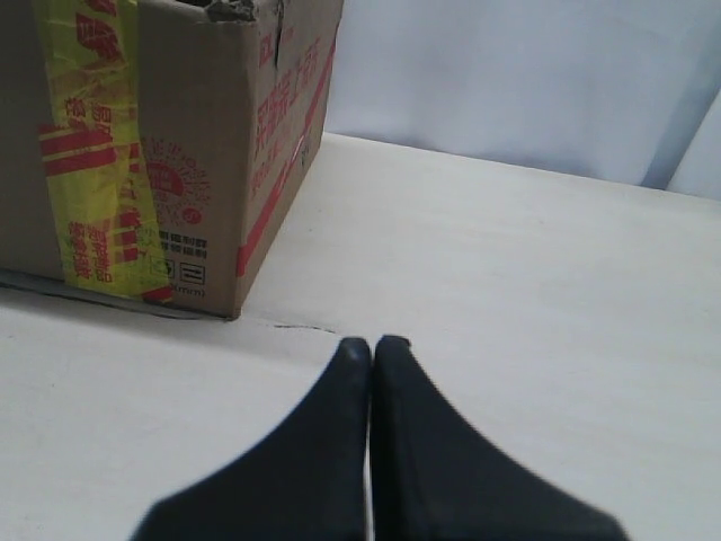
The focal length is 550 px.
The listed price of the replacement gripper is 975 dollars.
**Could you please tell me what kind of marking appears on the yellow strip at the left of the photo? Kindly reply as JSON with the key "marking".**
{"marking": "red printed characters"}

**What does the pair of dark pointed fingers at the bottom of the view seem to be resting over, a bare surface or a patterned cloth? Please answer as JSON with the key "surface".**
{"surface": "bare surface"}

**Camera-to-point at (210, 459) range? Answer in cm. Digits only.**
30.0

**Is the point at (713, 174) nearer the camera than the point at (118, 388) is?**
no

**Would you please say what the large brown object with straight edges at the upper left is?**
A cardboard box

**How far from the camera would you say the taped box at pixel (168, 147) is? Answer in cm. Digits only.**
32.1

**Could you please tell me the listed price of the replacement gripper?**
975 dollars

